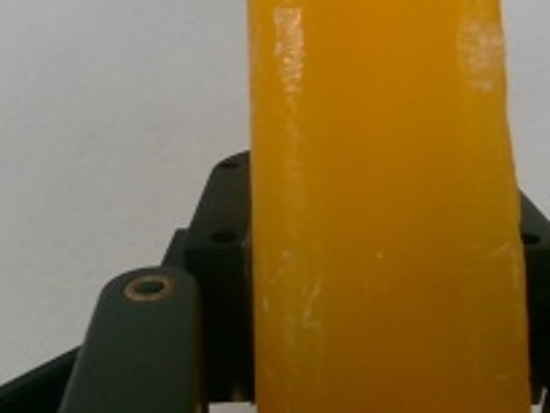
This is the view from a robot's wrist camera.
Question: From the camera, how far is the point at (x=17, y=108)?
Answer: around 17.7cm

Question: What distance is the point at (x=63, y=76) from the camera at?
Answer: around 17.8cm

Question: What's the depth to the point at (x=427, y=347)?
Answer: around 6.8cm

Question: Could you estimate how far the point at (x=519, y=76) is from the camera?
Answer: around 17.1cm

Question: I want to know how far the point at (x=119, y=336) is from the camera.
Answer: around 7.0cm

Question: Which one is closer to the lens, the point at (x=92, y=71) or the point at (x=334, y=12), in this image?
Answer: the point at (x=334, y=12)

